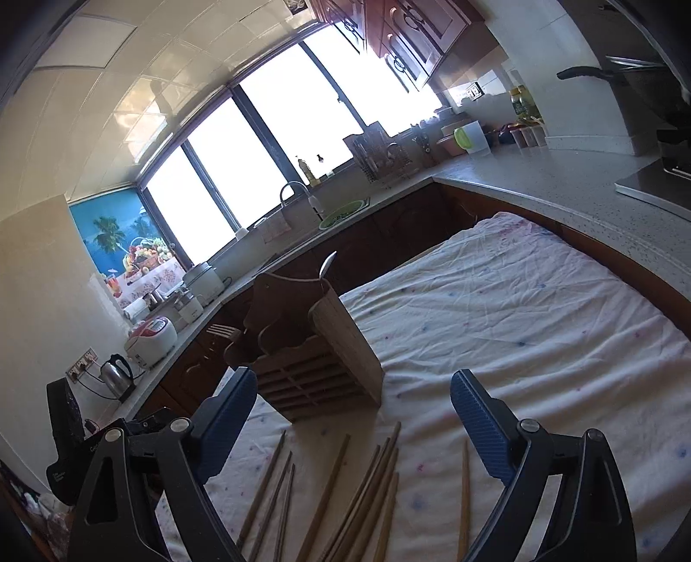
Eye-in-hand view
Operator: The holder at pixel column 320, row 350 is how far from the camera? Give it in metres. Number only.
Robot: 0.253
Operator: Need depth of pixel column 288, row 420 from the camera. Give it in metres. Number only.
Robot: 0.336
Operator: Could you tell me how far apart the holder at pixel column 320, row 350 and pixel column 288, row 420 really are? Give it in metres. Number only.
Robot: 0.157
